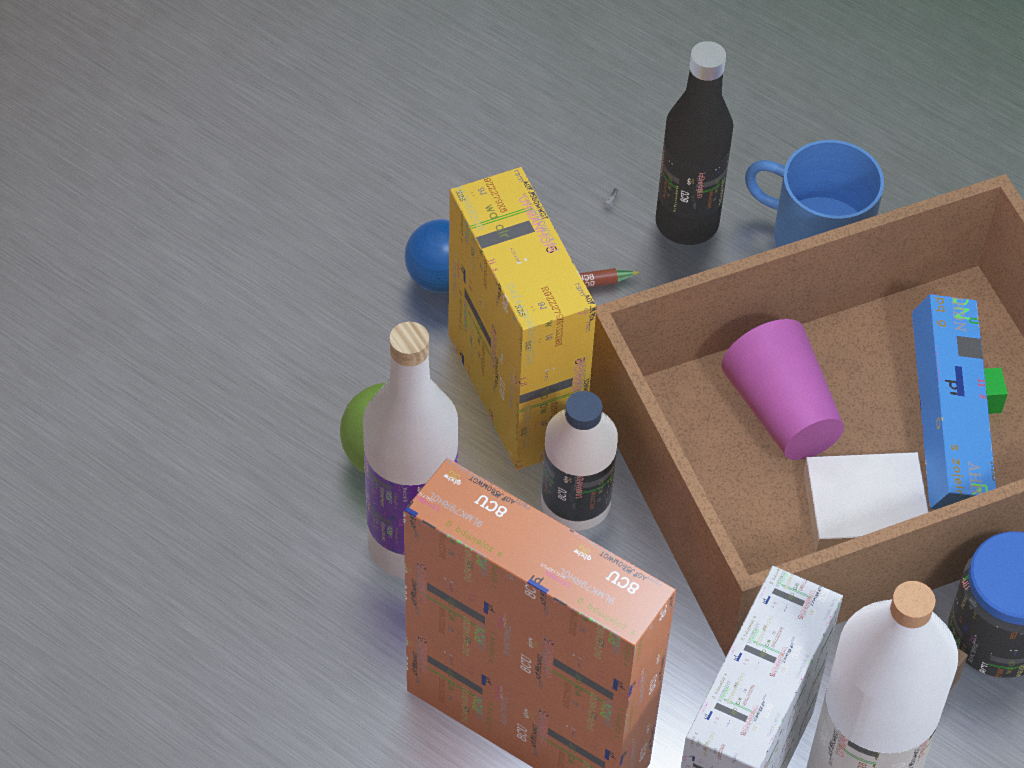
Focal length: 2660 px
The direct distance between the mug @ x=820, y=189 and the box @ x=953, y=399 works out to 29 cm.
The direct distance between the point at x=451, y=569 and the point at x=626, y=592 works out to 14 cm.
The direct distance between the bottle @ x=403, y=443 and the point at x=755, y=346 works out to 37 cm.
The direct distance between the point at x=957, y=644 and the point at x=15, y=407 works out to 84 cm.
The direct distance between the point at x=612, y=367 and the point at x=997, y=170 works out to 49 cm.
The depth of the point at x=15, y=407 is 234 cm.
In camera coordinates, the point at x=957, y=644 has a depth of 221 cm.
